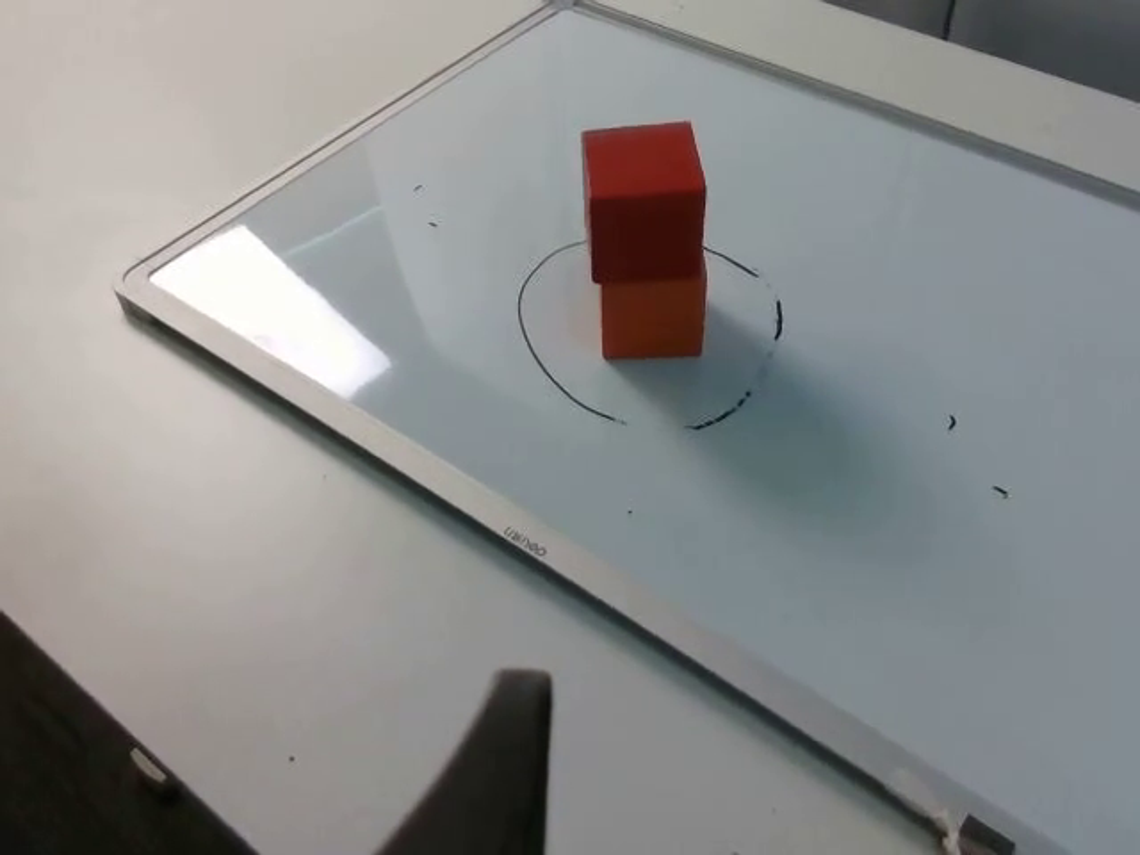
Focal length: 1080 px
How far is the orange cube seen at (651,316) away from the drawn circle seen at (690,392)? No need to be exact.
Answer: About 0.04 m.
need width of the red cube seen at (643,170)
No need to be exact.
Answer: About 0.05 m.
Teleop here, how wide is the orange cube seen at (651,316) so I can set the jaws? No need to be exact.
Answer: About 0.05 m.
